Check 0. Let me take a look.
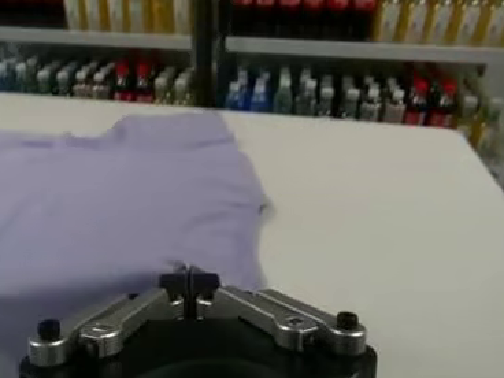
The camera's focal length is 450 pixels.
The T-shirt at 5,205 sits 17.6 inches from the camera.
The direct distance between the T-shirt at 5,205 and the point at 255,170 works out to 11.3 inches.
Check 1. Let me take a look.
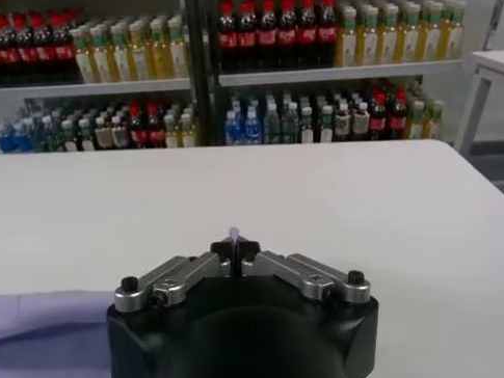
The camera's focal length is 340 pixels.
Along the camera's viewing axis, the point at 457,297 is 11.5 inches out.
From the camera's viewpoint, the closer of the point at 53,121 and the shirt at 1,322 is the shirt at 1,322.
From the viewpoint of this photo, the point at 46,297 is 11.9 inches away.
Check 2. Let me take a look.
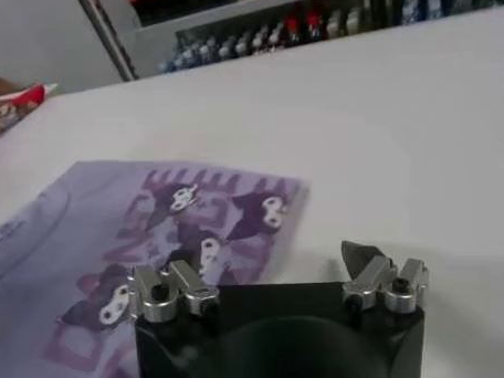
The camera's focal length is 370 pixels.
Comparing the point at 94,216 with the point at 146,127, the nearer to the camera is the point at 94,216.
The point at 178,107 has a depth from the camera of 23.3 inches.
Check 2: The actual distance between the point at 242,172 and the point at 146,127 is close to 9.6 inches.
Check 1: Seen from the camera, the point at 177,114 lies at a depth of 55.9 inches.
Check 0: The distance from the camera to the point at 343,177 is 21.9 inches.
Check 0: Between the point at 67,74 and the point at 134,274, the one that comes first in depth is the point at 134,274.
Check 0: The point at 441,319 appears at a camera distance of 14.6 inches.
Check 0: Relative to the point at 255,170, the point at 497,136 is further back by 39.4 inches.
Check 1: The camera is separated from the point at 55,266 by 13.4 inches.
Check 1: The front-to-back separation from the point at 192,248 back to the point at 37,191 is 4.4 inches.
